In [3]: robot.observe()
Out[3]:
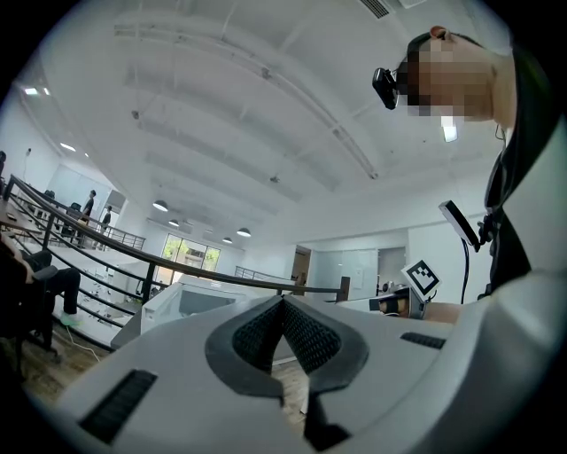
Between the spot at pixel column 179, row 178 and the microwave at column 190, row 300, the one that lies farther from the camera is the spot at pixel column 179, row 178.
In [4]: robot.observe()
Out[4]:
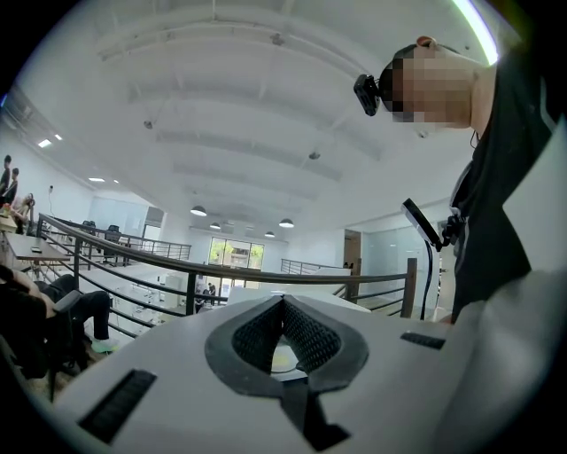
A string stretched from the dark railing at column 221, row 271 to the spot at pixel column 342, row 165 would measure 3.85 m.
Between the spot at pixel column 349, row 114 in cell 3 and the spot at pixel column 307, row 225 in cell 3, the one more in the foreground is the spot at pixel column 349, row 114 in cell 3.
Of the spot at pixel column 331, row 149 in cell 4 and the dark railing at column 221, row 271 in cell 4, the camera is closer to the dark railing at column 221, row 271 in cell 4.
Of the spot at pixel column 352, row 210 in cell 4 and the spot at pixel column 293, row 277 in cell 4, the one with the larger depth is the spot at pixel column 352, row 210 in cell 4.
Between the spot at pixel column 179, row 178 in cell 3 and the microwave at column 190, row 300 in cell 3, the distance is 5.23 m.
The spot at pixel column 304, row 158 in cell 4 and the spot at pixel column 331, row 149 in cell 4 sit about 0.77 m from each other.
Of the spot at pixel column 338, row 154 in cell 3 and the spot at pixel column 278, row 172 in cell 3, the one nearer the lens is the spot at pixel column 338, row 154 in cell 3.
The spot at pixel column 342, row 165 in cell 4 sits 3.43 m from the camera.
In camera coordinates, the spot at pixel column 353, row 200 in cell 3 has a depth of 3.20 m.
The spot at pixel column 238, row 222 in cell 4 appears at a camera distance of 6.58 m.
